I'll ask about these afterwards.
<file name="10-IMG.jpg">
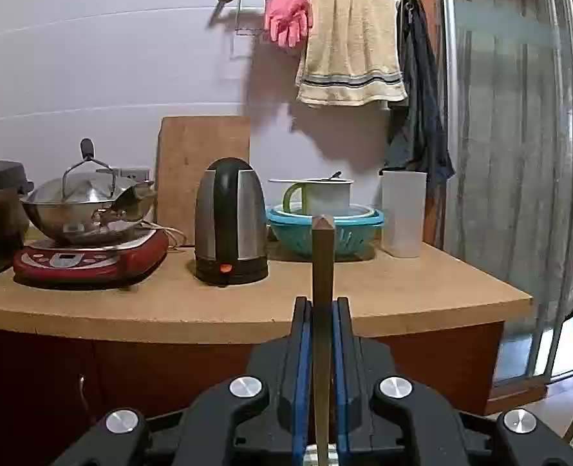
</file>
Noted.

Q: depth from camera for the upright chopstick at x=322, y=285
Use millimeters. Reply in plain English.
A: 111 mm, roughly.
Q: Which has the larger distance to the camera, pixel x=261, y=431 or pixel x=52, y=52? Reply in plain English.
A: My answer is pixel x=52, y=52.
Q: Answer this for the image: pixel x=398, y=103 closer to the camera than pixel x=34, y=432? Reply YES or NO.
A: NO
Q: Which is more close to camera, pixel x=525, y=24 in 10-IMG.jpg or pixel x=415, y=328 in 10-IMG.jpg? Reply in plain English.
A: Closer: pixel x=415, y=328 in 10-IMG.jpg
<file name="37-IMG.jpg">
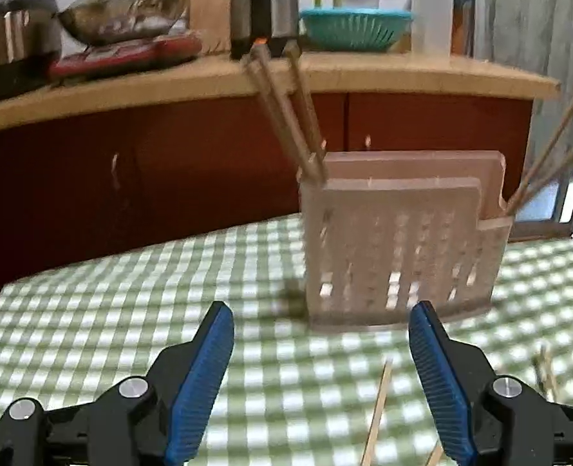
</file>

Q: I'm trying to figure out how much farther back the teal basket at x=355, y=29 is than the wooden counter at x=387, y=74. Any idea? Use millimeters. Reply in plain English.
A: It's 231 mm farther away.
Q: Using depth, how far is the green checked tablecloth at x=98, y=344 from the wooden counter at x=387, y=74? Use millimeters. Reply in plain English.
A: Looks like 545 mm.
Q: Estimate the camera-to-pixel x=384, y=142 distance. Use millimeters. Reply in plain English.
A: Close to 649 mm.
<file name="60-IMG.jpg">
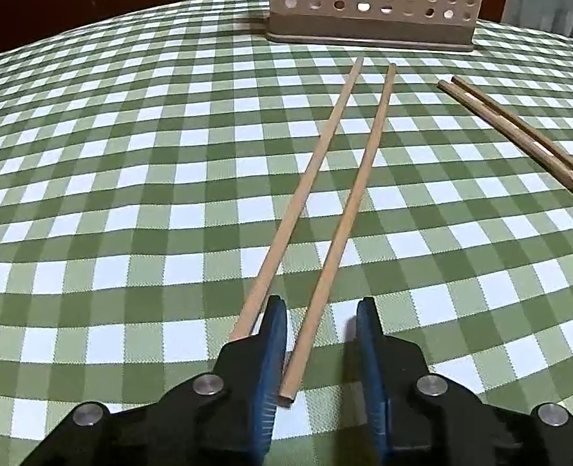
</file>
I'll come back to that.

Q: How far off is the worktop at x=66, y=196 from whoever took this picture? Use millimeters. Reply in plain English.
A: The depth is 172 mm.
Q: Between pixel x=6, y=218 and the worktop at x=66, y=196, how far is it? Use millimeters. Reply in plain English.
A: Around 36 mm, point to point.
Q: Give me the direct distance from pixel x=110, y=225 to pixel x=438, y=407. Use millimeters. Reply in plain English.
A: 143 mm
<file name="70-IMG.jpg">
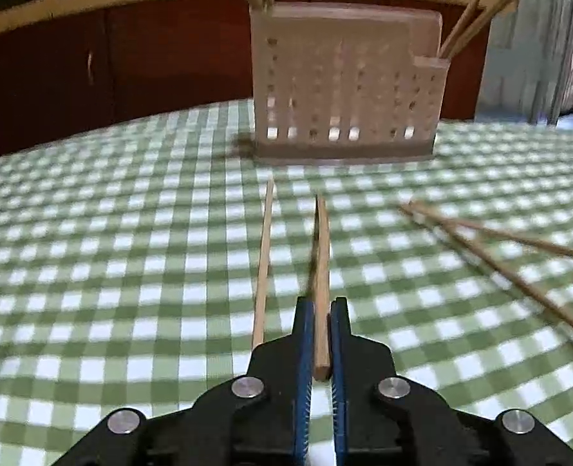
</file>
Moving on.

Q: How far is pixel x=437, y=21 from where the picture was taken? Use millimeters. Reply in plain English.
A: 336 mm from the camera.
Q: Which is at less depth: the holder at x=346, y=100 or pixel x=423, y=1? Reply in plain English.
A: That would be the holder at x=346, y=100.
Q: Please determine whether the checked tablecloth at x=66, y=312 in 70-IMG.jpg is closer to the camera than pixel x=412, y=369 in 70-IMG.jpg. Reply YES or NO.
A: NO
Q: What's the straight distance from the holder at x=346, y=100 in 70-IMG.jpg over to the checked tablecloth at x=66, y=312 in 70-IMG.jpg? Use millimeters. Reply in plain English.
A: Looks like 281 mm.
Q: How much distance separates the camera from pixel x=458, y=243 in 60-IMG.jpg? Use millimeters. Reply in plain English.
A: It's roughly 153 mm from the lens.
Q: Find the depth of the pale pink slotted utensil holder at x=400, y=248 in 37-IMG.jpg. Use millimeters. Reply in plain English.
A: The pale pink slotted utensil holder at x=400, y=248 in 37-IMG.jpg sits about 304 mm away.
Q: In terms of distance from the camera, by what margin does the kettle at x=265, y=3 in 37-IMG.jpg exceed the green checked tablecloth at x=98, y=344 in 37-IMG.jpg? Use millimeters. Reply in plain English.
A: It's 313 mm deeper.
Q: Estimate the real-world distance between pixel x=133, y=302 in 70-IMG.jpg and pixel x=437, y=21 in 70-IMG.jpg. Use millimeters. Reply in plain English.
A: Somewhere around 367 mm.
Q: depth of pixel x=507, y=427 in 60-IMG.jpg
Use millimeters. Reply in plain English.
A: Roughly 62 mm.
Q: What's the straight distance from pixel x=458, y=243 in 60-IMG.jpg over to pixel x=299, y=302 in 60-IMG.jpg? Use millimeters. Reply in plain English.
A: Roughly 71 mm.
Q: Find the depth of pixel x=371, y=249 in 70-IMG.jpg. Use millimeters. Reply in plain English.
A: 275 mm, roughly.
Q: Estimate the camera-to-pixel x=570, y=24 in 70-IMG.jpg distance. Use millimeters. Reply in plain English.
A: 1222 mm or so.
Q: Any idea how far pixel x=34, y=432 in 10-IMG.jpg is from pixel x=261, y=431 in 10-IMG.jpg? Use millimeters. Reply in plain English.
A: My estimate is 815 mm.
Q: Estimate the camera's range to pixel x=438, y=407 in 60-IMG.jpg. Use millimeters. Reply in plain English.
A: Estimated at 68 mm.
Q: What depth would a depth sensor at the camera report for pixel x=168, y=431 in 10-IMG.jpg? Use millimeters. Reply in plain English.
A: Pixel x=168, y=431 in 10-IMG.jpg sits about 70 mm away.
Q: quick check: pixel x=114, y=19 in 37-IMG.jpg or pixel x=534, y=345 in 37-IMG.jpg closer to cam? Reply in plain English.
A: Pixel x=534, y=345 in 37-IMG.jpg, by the look of it.
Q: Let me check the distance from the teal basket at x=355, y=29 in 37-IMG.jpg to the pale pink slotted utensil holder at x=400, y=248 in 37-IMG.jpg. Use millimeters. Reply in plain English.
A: They're about 692 mm apart.
